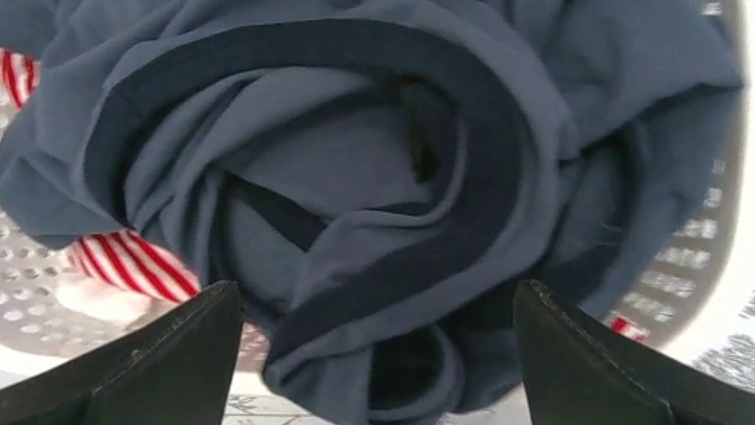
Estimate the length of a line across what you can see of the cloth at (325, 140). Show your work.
True span ≈ 28.7 cm
Edges: (2, 140), (723, 140)
Apparent span = 723 - 2 = 721 px
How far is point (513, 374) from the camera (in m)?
0.20
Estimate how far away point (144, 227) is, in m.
0.24
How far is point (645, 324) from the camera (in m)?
0.21
